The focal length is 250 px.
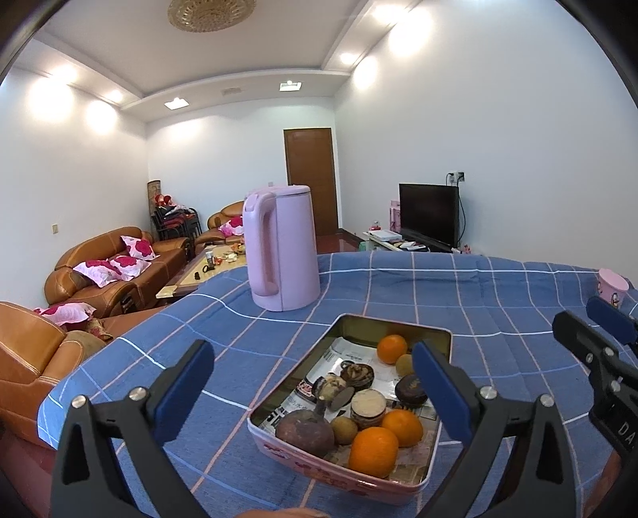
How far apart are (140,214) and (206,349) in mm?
4358

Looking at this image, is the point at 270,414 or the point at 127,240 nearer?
the point at 270,414

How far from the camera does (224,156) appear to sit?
373.6 cm

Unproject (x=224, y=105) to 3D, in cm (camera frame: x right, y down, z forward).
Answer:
(-158.2, -302.2, 345.8)

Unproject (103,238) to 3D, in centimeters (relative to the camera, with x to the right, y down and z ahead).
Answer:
(-234.0, -38.3, 197.9)

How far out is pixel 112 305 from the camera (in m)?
1.34

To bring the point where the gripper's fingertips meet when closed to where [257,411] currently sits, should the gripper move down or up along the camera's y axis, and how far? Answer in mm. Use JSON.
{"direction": "down", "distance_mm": 85}

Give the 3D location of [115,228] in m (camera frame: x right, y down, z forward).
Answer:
(-2.743, -0.613, 2.538)

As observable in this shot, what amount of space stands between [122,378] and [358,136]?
3683 mm

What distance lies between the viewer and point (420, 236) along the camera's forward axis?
1.91 metres

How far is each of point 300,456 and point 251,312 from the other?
318 mm

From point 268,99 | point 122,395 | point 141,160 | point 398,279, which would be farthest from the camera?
point 268,99

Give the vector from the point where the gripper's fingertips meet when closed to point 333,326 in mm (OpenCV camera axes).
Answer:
(28, 32, 168)

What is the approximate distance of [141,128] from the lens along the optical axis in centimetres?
303.0

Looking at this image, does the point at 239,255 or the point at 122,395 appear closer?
the point at 122,395

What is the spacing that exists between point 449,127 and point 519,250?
41.49 inches

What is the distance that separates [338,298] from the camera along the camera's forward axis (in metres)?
0.46

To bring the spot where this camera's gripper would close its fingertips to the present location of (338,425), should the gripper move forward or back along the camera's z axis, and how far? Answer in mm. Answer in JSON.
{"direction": "forward", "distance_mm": 52}

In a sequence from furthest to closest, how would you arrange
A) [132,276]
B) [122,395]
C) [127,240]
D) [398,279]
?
[127,240], [132,276], [398,279], [122,395]

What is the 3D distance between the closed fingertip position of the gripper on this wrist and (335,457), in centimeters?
13.2

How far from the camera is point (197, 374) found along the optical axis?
0.275 ft

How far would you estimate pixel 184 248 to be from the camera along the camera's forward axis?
2989mm

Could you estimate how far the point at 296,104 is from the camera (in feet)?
12.18

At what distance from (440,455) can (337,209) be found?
452.8 centimetres

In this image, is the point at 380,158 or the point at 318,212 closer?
the point at 380,158

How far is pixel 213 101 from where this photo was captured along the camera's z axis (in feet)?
10.61

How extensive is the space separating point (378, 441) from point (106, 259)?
288.6cm
